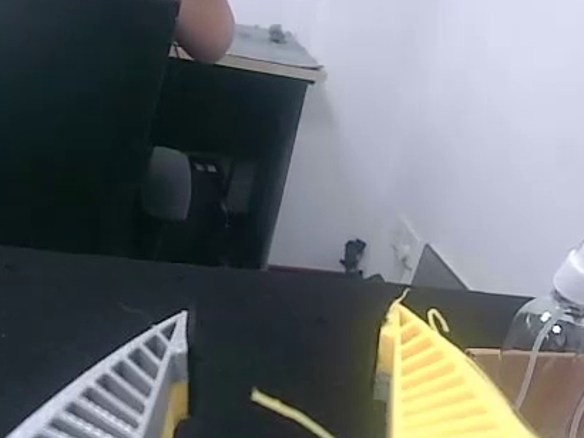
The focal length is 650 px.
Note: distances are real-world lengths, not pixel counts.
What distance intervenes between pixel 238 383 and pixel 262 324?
70 millimetres

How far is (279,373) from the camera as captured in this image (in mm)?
392

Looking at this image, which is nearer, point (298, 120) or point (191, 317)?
point (191, 317)

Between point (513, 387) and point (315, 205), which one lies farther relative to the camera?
point (315, 205)

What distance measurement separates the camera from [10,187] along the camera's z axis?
0.725 m

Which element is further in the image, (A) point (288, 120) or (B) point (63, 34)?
(A) point (288, 120)

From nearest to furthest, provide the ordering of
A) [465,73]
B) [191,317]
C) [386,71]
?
[191,317] → [465,73] → [386,71]

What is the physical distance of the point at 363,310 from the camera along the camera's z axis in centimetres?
48.6

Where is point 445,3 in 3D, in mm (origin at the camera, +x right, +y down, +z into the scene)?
(332, -469, 1428)

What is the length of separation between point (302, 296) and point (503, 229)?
0.784 metres

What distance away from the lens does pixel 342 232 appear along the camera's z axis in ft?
5.795

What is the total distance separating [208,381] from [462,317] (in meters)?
0.227

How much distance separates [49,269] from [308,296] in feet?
0.620

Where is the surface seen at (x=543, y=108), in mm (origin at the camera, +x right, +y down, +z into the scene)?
(418, -184, 1102)

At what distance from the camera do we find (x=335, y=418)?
0.364m

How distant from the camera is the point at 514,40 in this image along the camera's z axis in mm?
1183

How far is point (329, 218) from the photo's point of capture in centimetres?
175.4

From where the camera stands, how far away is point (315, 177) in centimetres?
172.1

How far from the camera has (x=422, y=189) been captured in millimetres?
1476

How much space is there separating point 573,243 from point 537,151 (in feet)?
0.592

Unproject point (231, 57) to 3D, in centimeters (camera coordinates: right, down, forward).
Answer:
(-14.0, -37.2, 148.5)

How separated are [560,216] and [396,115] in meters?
0.653

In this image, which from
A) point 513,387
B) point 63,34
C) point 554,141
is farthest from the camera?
point 554,141
